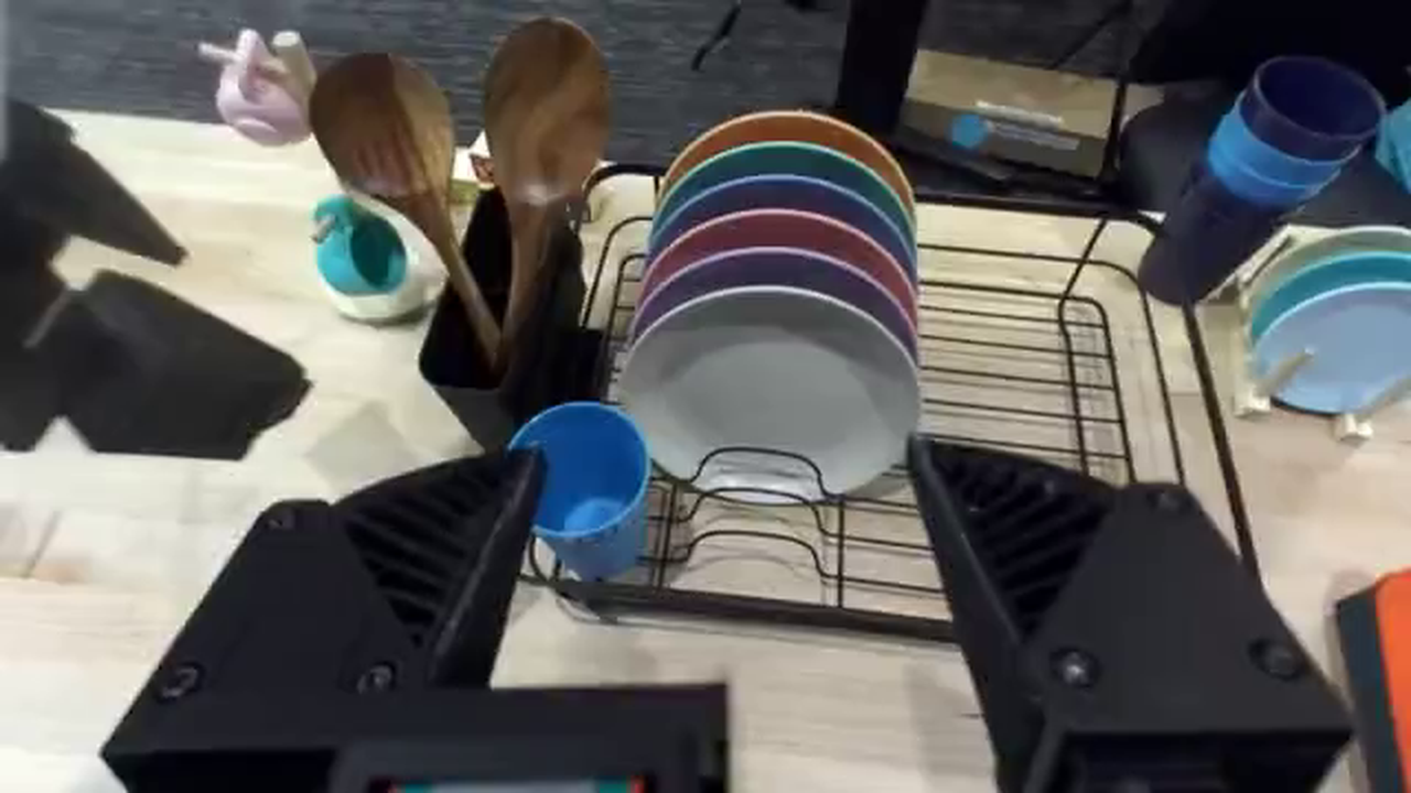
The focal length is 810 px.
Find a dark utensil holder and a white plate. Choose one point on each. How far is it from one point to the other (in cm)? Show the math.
Dark utensil holder: at (492, 404), depth ~ 43.6 cm
White plate: at (766, 371), depth ~ 47.4 cm
Gap across the image ~ 15.1 cm
Depth gap = 47.4 - 43.6 = 3.8 cm
Straight-line distance = sqrt(gap across the image**2 + depth gap**2) = sqrt(15.1**2 + 3.8**2) = 15.6 cm
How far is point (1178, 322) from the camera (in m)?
0.62
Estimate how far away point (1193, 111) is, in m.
1.11
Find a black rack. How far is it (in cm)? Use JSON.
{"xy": [1017, 340], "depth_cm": 61.2}
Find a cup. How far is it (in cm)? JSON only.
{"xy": [565, 437], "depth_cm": 44.7}
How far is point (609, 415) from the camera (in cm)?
42.9
